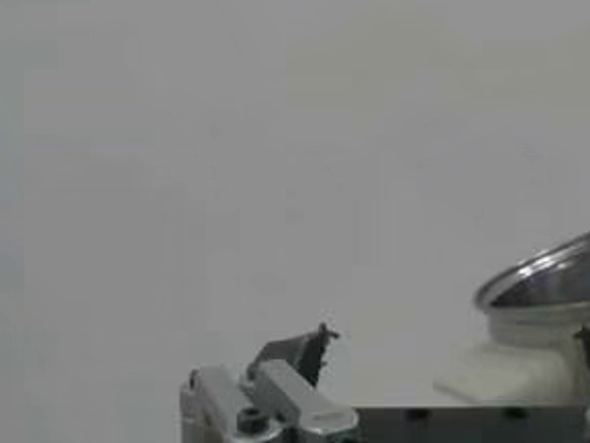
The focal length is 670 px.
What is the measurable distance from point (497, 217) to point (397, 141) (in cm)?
13.1

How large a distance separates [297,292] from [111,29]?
0.991 ft

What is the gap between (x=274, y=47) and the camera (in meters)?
0.659

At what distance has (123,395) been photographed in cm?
67.7

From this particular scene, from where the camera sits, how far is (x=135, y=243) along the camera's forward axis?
670mm

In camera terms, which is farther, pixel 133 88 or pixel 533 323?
pixel 133 88

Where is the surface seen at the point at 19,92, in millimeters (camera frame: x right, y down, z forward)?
(-245, -118, 658)

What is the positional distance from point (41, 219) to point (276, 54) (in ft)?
0.867

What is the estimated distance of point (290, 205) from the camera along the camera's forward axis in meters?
0.670

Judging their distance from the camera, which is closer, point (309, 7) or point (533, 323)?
point (533, 323)

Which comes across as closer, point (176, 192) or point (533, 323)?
point (533, 323)

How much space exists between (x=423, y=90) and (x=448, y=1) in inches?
3.77

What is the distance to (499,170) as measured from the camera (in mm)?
671

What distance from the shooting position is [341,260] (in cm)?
67.4

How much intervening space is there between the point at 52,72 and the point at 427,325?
430 millimetres

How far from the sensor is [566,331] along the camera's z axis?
0.293 meters

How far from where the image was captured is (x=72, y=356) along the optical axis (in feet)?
2.215

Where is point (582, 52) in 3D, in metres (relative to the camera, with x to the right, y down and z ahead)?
(0.305, -0.180, 0.666)

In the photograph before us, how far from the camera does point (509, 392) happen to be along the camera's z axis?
11.89 inches

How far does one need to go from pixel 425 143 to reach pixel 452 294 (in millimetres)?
157

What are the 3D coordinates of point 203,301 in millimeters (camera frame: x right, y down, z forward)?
(-84, 75, 674)
